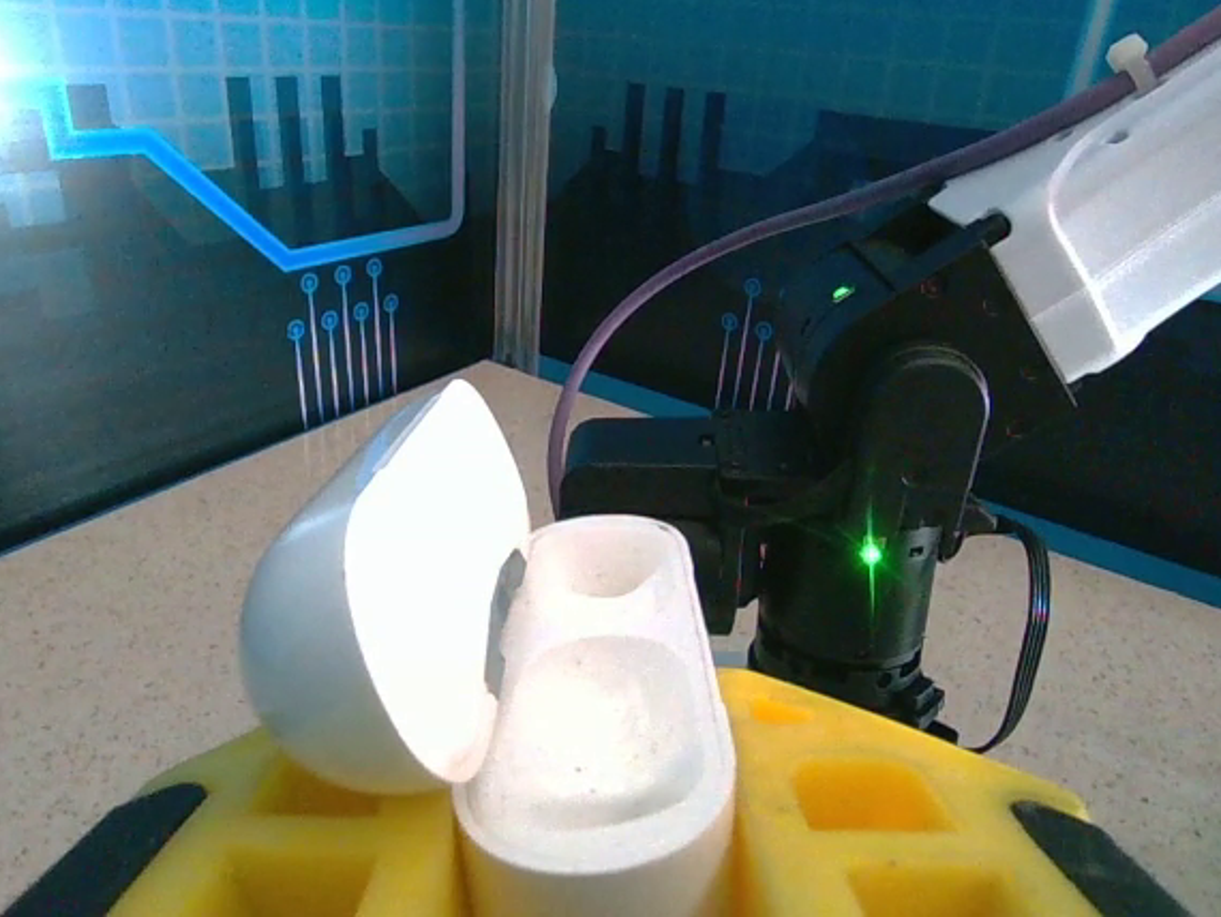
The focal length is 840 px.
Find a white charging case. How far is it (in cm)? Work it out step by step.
Location: (598, 748)
Endpoints: (312, 499), (728, 851)
Size in pixels = √((728 - 312)² + (851 - 499)²) = 545 px
Real size ≈ 3.8 cm
Distance = focal length · real size / size in pixels = 840 · 3.8 / 545 = 5.9 cm
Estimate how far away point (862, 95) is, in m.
0.68
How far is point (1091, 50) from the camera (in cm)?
58.7
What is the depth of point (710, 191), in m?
0.79
